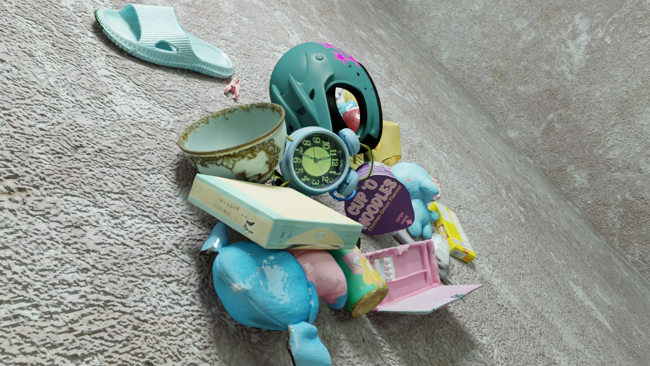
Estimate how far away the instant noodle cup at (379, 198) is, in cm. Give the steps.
Edge pixels: (377, 161), (377, 234)
Actual size ~ 14.1 cm
Size in the image = 234 - 161 = 73 px
Focal length ~ 470 px
Distance from the camera = focal length * actual size / size in the image = 470 * 14.1 / 73 = 90.8 cm
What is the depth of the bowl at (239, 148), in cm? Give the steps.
Edge pixels: (177, 141), (286, 141)
Actual size ~ 16.2 cm
Size in the image = 286 - 177 = 109 px
Distance from the camera = focal length * actual size / size in the image = 470 * 16.2 / 109 = 69.9 cm
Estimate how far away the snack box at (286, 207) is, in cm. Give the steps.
Edge pixels: (188, 199), (362, 226)
Actual size ~ 23.1 cm
Size in the image = sqrt((362 - 188)**2 + (226 - 199)**2) = 176 px
Distance from the camera = focal length * actual size / size in the image = 470 * 23.1 / 176 = 61.7 cm
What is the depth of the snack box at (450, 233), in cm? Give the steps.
Edge pixels: (435, 201), (466, 262)
Actual size ~ 16.2 cm
Size in the image = sqrt((466 - 435)**2 + (262 - 201)**2) = 68 px
Distance from the camera = focal length * actual size / size in the image = 470 * 16.2 / 68 = 112.0 cm
